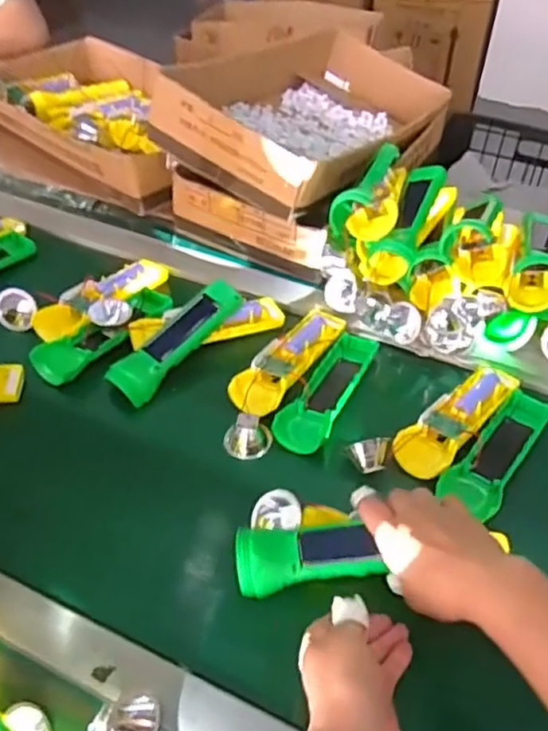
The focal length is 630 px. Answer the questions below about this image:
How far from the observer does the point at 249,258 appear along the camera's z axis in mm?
780

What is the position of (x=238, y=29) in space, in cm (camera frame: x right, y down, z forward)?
(-7.7, -73.2, 144.9)

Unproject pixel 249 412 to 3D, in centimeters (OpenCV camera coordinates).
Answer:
(-2.3, 4.6, 59.4)

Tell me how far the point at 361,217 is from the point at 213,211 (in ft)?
0.601

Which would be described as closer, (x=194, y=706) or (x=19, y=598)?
(x=194, y=706)

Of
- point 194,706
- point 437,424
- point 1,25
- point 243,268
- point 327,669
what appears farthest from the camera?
point 1,25

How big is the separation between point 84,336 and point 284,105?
446 millimetres

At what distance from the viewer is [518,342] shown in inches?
25.75

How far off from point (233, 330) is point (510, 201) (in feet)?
2.892

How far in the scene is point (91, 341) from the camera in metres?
0.677

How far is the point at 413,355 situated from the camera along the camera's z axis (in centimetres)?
68.8

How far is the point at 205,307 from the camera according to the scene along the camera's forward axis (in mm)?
690

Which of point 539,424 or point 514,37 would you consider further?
point 514,37

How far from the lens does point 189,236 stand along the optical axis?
32.02 inches

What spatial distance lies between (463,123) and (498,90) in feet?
4.834

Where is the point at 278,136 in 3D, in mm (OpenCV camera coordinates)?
(6, -270, 776)

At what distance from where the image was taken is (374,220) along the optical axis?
0.664 m

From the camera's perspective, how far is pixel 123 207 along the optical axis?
0.846 meters

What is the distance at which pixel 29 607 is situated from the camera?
1.510 feet

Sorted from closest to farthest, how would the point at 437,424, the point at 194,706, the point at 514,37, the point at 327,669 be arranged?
the point at 327,669
the point at 194,706
the point at 437,424
the point at 514,37

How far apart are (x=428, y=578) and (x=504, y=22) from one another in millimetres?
2552

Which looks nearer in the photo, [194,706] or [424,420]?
[194,706]

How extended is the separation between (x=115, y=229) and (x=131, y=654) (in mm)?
551
